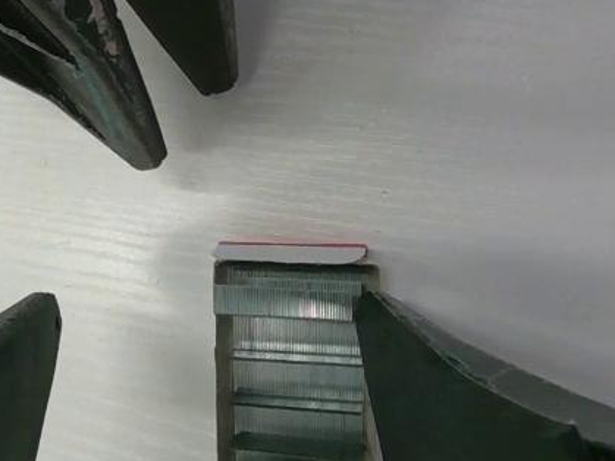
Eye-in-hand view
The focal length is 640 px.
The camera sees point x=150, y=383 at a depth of 7 in.
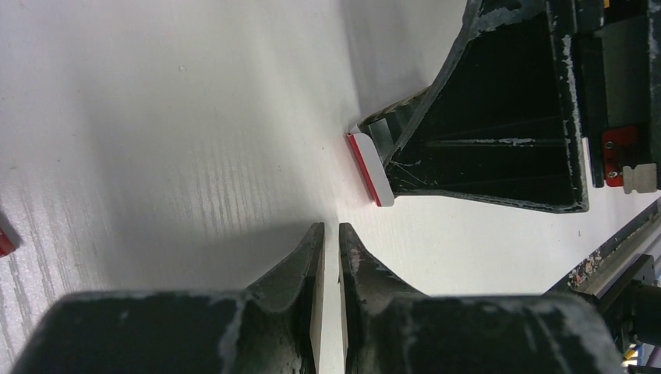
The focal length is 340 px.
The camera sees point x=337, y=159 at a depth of 6 in.
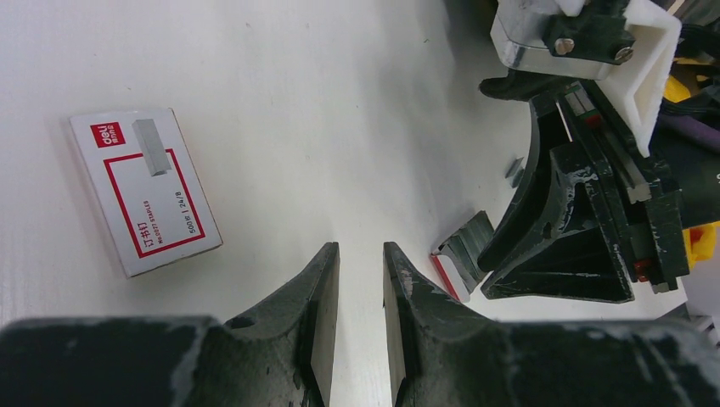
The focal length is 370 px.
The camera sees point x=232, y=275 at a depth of 7 in.
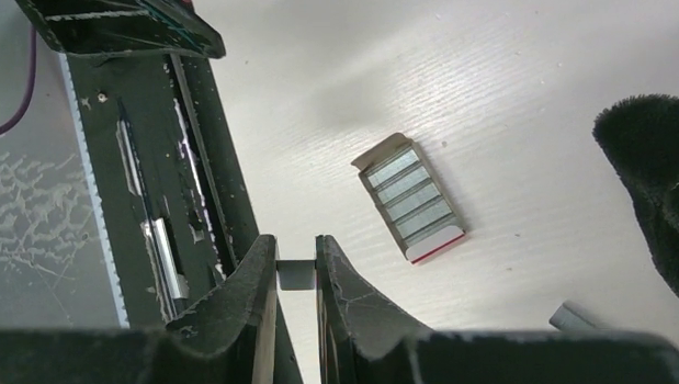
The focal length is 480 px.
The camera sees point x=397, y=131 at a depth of 12 in.
